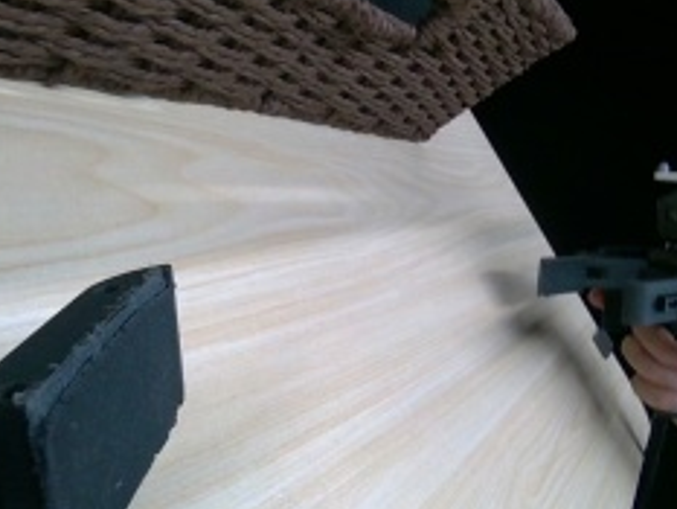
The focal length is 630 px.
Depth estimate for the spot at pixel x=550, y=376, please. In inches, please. about 15.9 in
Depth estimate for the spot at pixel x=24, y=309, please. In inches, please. about 6.2 in
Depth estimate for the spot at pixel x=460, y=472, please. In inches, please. about 10.4 in
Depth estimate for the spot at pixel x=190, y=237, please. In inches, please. about 8.4 in
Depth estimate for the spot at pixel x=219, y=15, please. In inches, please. about 8.0 in
